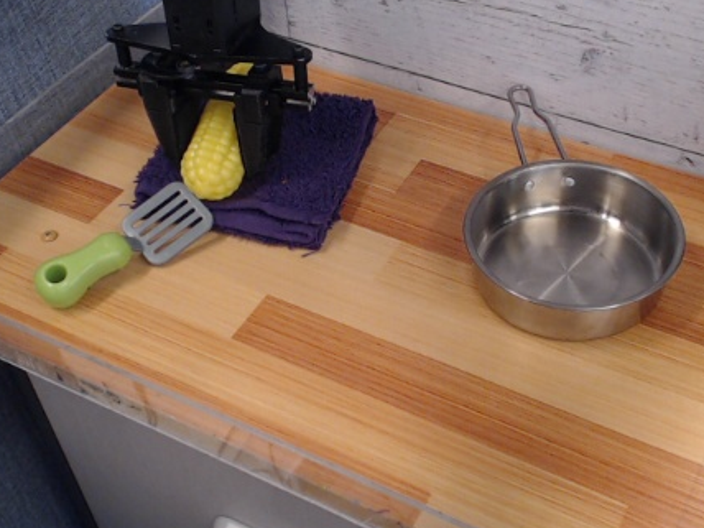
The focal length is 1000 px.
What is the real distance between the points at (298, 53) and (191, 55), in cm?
4.9
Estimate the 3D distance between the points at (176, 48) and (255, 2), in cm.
4.8
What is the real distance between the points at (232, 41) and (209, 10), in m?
0.022
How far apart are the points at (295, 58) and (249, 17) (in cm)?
4.0
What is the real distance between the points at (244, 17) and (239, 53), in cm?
2.3
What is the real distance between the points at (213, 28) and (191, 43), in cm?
1.5
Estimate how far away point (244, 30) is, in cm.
47.7
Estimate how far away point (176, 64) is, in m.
0.491
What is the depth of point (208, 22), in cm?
45.1
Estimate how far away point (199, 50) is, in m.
0.462
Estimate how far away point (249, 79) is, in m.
0.480
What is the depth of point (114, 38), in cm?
47.7
